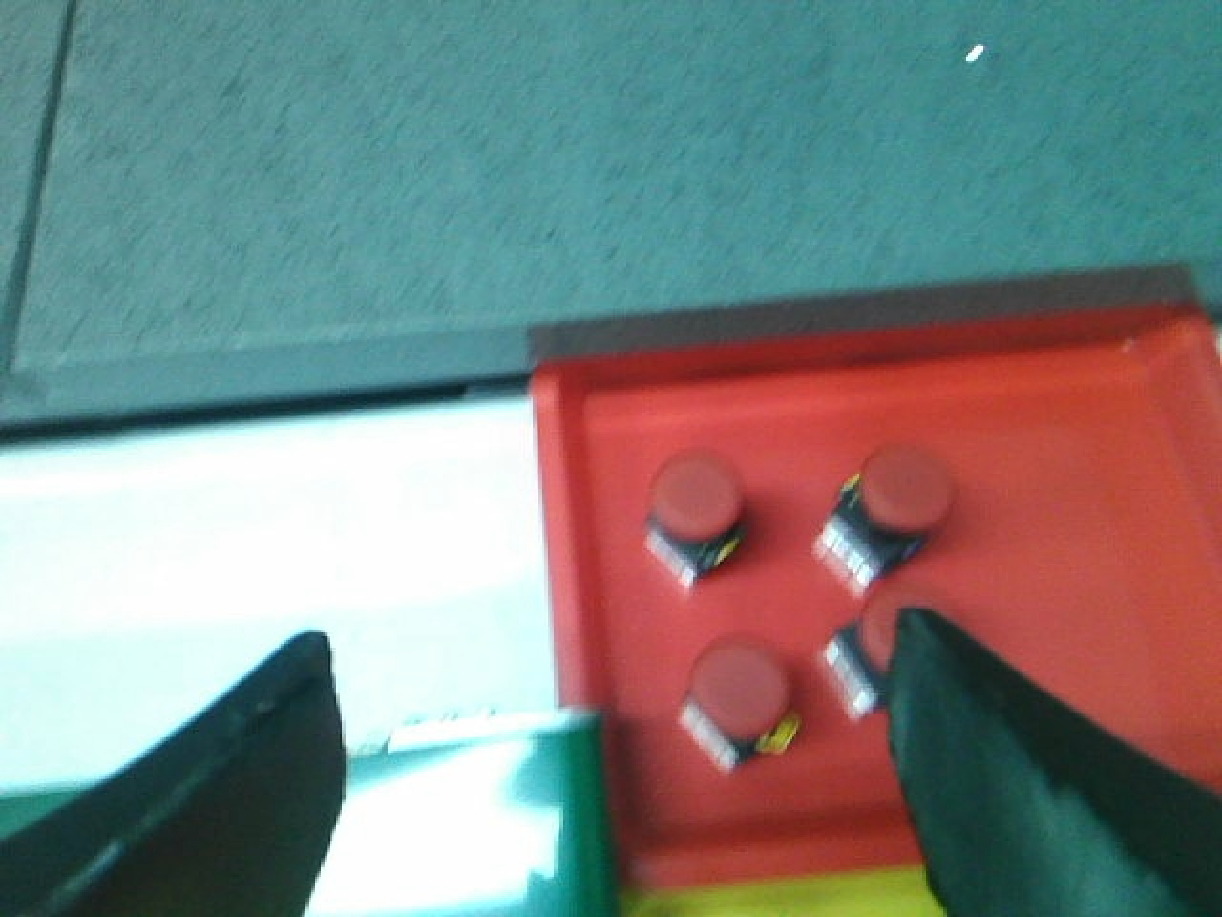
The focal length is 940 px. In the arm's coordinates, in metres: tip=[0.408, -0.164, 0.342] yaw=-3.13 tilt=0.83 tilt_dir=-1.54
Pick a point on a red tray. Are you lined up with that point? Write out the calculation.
Red tray: at (1075, 425)
Going straight down, the gripper lands at: (647, 847)
Offset right in the image ≈ 0.216 m
Offset up in the image ≈ 0.190 m
Image right, in the arm's axes = (cos(yaw), sin(yaw)) = (cos(-3.13), sin(-3.13)) = (-1.000, -0.012)
Image up, in the arm's axes = (-sin(yaw), cos(yaw)) = (0.012, -1.000)
Move = offset right × image right + offset up × image up = 0.216 × (-1.000, -0.012) + 0.190 × (0.012, -1.000) = (-0.214, -0.193) m
New position = tip + move = (0.408, -0.164) + (-0.214, -0.193) = (0.194, -0.357) m
Distance to move = √((-0.214)² + (-0.193)²) = 0.288 m
Lined up (within 0.02 m)? 0.288 ≥ 0.02, so no
